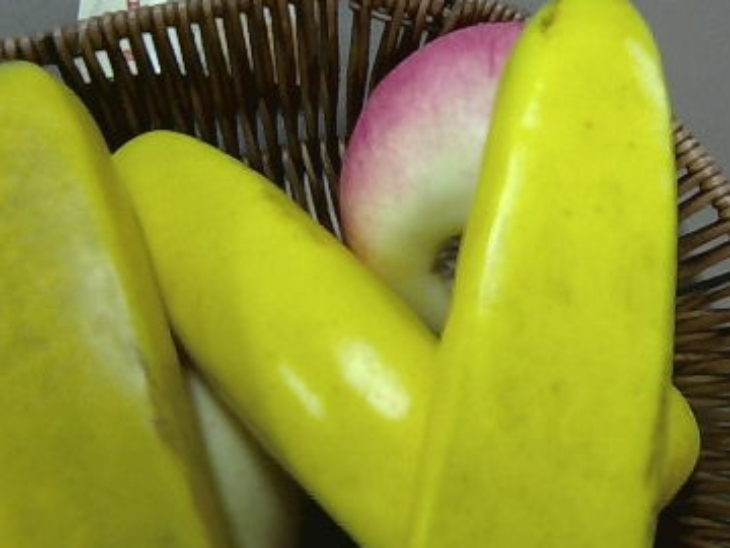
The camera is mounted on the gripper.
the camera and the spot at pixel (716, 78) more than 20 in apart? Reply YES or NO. NO
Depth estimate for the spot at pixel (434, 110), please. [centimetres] About 20.1 cm
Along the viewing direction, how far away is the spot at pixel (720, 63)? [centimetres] About 29.2 cm
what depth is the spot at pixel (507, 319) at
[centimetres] About 14.5 cm
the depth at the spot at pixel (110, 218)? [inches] About 7.4 in
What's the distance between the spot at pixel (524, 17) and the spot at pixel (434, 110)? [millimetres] About 64 mm
